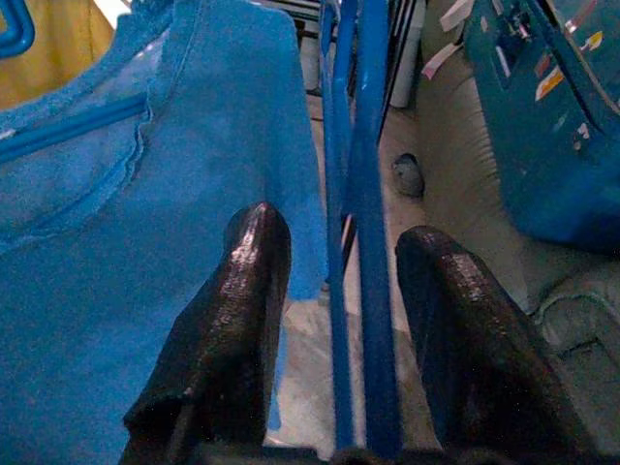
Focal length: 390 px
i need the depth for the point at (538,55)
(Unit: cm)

46.5 centimeters

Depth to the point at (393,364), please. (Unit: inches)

2.7 inches

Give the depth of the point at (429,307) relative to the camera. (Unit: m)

0.077 meters

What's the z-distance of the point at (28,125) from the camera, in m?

0.173 meters

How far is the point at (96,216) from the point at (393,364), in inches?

6.5 inches

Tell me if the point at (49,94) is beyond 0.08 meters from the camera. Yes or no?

yes

